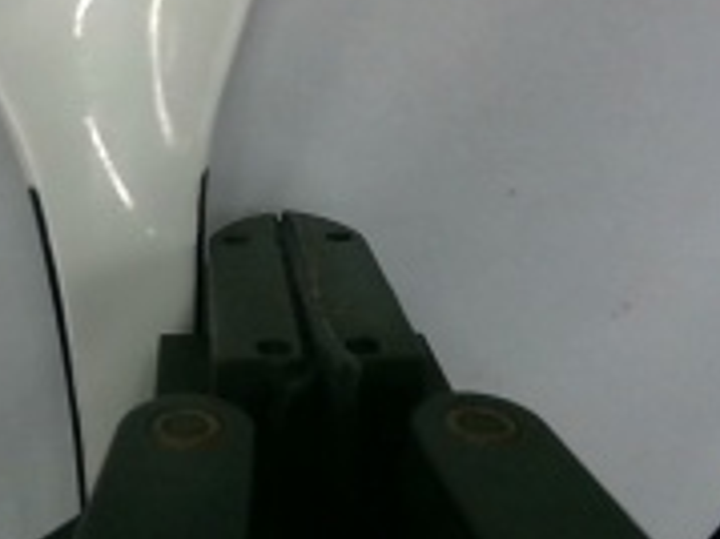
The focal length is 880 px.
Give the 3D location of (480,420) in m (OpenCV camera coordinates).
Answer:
(0.009, 0.012, 0.071)

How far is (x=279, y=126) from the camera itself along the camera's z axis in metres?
0.108

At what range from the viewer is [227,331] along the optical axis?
0.248ft

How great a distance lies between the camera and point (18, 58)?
8.5 centimetres

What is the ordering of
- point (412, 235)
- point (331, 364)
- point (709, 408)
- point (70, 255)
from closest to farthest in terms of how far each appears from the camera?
point (331, 364)
point (70, 255)
point (412, 235)
point (709, 408)

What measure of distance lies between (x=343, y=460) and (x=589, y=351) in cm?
6.3

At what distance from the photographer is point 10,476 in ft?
0.337

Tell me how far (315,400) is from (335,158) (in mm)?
44

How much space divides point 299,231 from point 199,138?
1.5cm

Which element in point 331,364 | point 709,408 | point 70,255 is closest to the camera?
point 331,364

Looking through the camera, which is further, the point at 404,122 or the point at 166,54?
the point at 404,122

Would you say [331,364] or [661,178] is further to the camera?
[661,178]

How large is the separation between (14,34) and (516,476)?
0.206ft

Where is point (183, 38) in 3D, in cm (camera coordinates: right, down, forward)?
(-1.8, -2.4, 8.8)

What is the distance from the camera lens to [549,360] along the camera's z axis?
126 mm

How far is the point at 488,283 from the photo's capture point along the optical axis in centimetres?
12.1

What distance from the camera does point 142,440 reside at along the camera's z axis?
0.207ft

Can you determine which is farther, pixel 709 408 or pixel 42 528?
pixel 709 408

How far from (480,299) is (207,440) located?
0.210 feet

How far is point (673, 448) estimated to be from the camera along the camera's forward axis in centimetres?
13.6

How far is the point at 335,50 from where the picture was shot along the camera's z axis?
0.109 meters

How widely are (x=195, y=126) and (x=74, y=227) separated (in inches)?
0.68

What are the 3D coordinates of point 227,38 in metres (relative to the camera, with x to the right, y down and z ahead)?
(-0.015, -0.026, 0.096)
